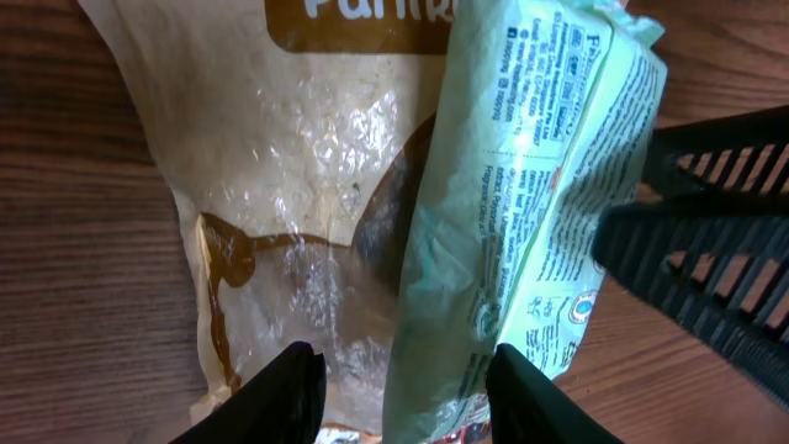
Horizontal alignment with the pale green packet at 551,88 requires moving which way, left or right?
right
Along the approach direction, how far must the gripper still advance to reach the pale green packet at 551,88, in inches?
I'd say 0.8 inches.
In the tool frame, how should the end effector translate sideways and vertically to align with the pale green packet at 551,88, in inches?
The gripper should go 1.4 inches right and 2.4 inches up.
